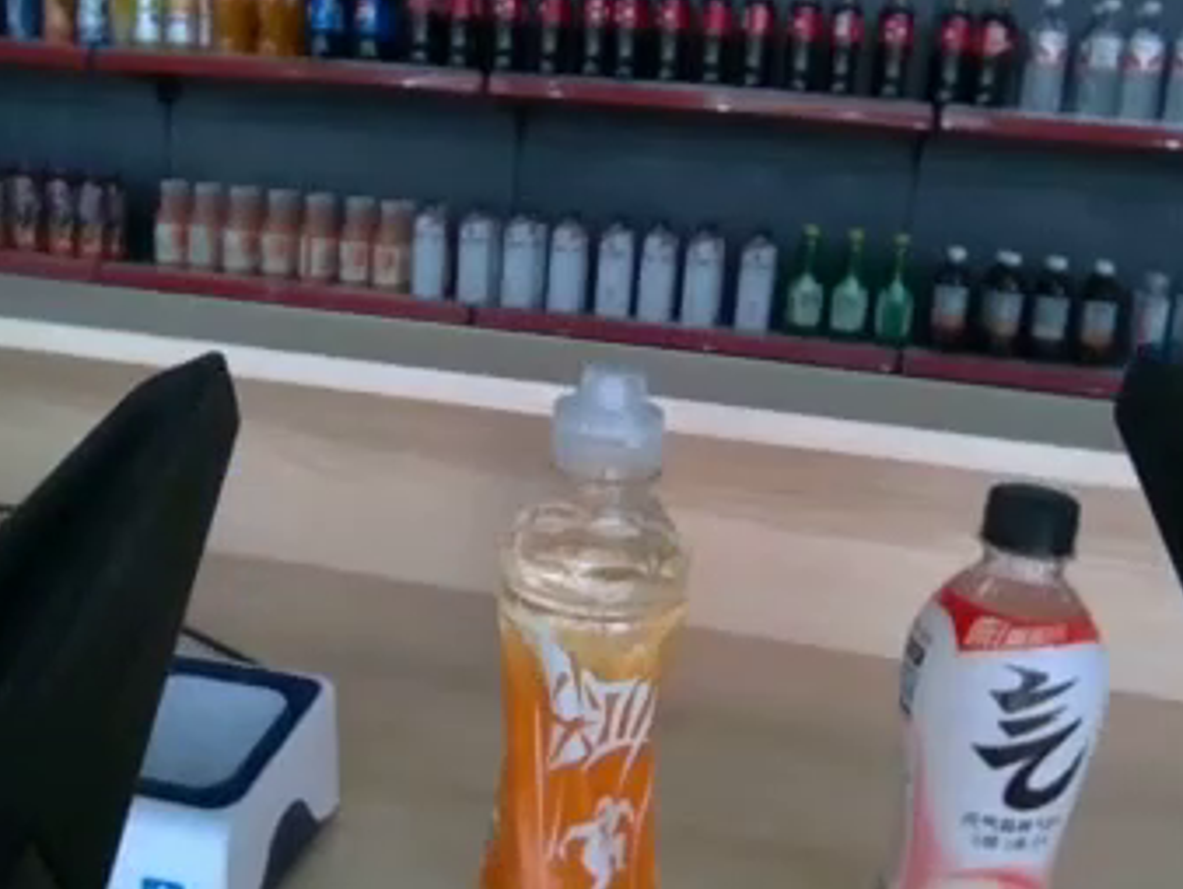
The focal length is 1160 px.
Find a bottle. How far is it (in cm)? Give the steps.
Pixel: (1006, 684)
Edge pixels: (905, 736), (1085, 762)
Span in pixels = sqrt((1085 - 905)^2 + (762 - 736)^2) = 182 px
True span ≈ 5.3 cm
Depth = focal length * true span / span in pixels = 1160 * 5.3 / 182 = 33.8 cm
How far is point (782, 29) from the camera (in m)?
2.113
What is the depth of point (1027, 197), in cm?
221.0
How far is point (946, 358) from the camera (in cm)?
214.7
